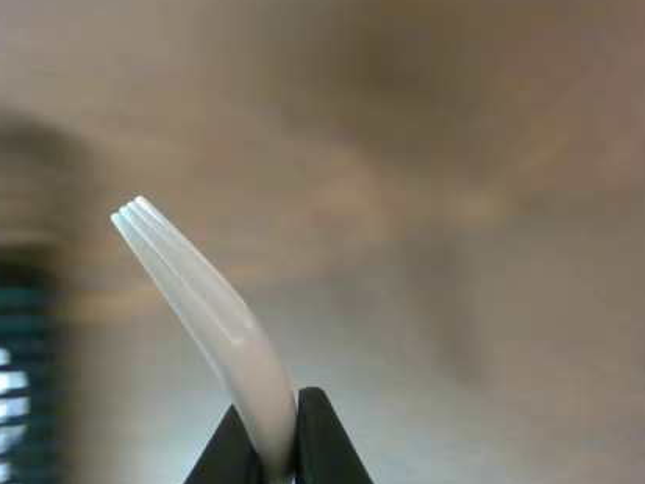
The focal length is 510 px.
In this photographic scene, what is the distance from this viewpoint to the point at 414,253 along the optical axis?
0.257 meters

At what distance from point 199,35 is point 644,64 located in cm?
22.6

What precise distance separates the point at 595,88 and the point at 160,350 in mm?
256

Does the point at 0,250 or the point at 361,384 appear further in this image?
the point at 0,250

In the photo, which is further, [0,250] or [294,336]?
[0,250]

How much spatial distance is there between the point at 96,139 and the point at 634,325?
0.292m

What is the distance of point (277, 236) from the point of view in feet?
0.869

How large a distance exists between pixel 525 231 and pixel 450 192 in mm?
40

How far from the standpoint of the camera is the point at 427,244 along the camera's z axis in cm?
25.7

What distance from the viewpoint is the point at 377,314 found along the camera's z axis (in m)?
0.256

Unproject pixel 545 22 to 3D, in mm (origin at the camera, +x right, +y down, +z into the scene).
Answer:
(110, -109, 261)

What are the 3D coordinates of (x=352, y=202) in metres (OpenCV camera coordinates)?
(0.015, -0.020, 0.263)

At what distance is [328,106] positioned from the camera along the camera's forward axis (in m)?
0.269

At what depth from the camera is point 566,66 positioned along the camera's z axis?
258 mm

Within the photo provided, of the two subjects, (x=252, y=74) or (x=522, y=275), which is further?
(x=252, y=74)

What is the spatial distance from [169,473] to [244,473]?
224mm

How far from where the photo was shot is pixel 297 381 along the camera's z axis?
0.837ft

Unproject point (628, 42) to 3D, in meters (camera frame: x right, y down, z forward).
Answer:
(0.146, -0.096, 0.256)

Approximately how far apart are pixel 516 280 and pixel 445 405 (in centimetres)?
6.9

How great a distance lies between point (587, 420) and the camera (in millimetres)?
242

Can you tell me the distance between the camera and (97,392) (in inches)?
10.52
